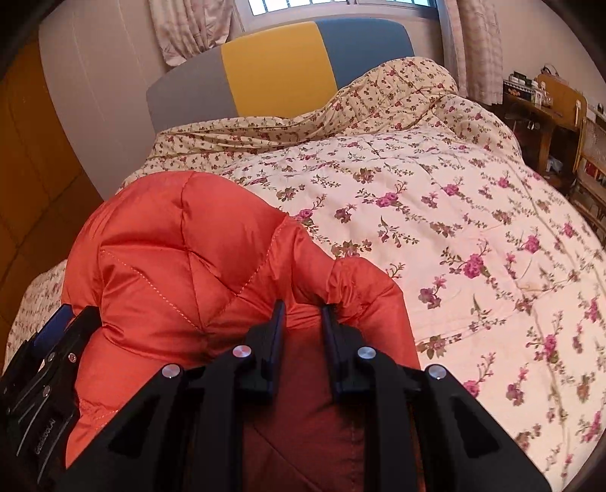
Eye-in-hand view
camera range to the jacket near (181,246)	4.3 inches
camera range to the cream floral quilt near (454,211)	8.3 inches
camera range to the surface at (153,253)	4.1 inches
